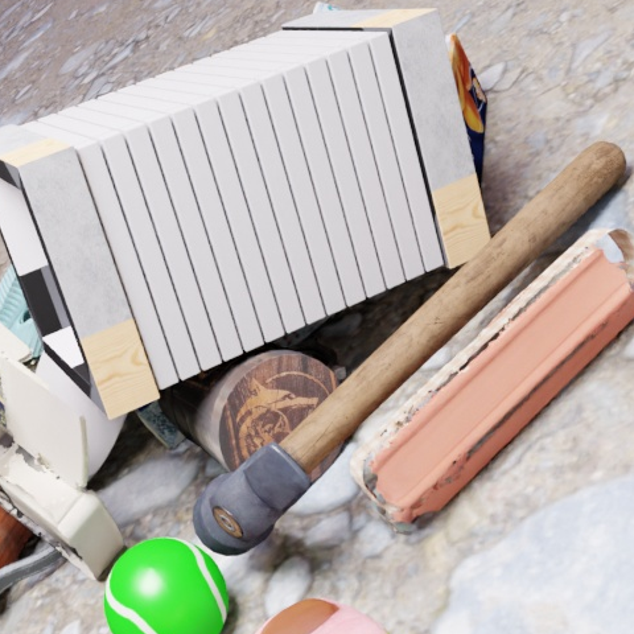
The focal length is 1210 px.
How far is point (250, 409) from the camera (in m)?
0.68
